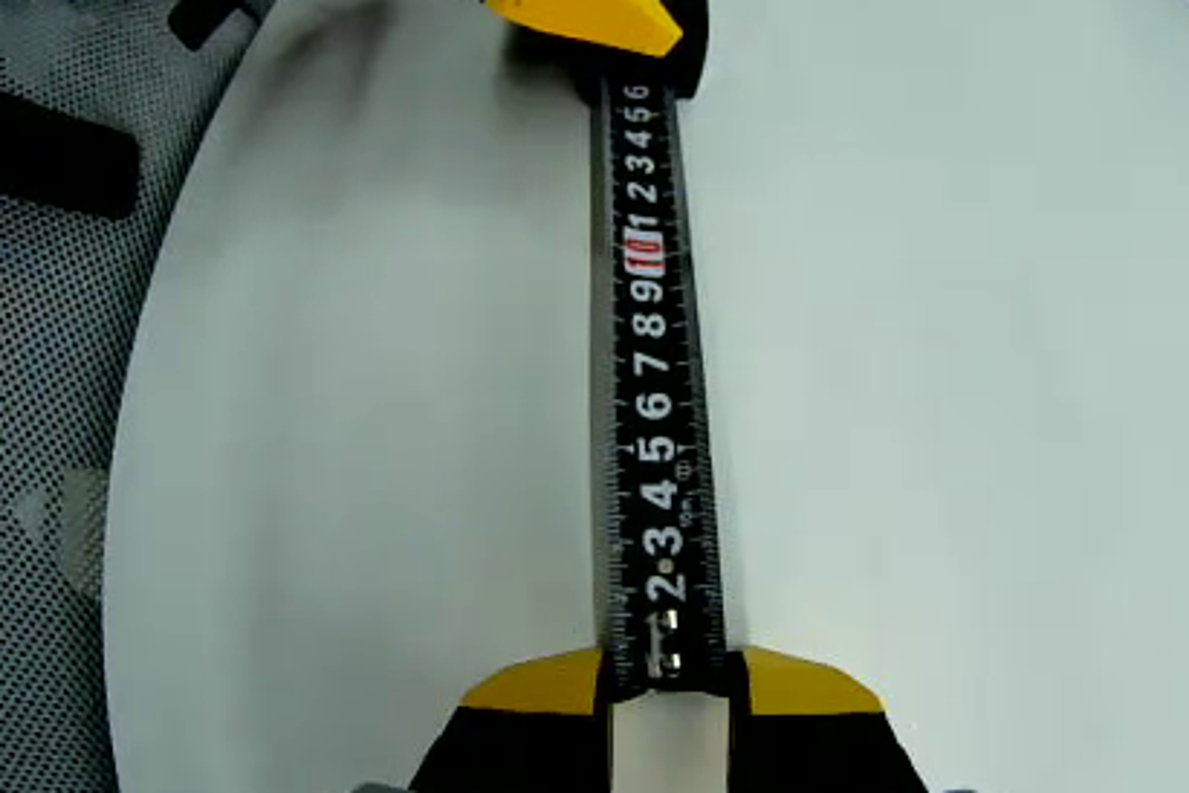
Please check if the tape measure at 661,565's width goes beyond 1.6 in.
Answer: no
